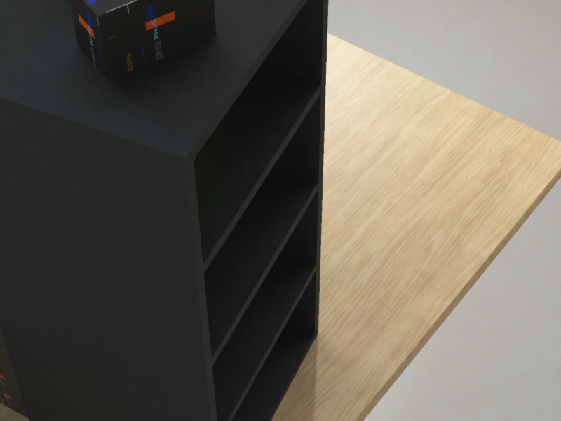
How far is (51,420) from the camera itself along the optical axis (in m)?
1.590

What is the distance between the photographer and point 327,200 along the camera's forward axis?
196.6cm

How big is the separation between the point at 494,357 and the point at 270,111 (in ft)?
4.592

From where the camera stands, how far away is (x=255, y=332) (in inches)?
60.96

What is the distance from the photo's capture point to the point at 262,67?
1395mm

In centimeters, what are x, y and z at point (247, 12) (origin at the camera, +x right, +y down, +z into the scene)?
(-3.4, -20.8, 119.3)

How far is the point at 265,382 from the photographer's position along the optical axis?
169.8 centimetres

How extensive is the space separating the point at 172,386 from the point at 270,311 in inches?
9.70

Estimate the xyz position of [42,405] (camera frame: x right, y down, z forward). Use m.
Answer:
(-0.330, 0.270, 1.569)

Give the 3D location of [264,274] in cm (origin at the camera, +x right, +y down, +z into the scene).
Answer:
(-2.0, 8.0, 140.6)

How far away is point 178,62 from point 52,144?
0.492 ft

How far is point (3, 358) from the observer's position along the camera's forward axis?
157.1cm

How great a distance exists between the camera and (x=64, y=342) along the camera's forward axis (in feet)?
4.615

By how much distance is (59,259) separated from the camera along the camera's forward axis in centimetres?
127.2

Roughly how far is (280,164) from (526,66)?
74.82 inches

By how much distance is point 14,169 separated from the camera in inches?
46.62

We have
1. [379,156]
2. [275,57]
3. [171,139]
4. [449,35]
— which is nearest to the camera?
[171,139]

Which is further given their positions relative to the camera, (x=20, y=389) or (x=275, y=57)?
(x=20, y=389)

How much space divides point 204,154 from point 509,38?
7.256ft

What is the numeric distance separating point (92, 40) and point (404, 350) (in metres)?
0.841

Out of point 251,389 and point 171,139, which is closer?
point 171,139

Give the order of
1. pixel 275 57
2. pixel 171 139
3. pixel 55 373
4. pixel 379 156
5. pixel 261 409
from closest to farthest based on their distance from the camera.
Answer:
1. pixel 171 139
2. pixel 275 57
3. pixel 55 373
4. pixel 261 409
5. pixel 379 156
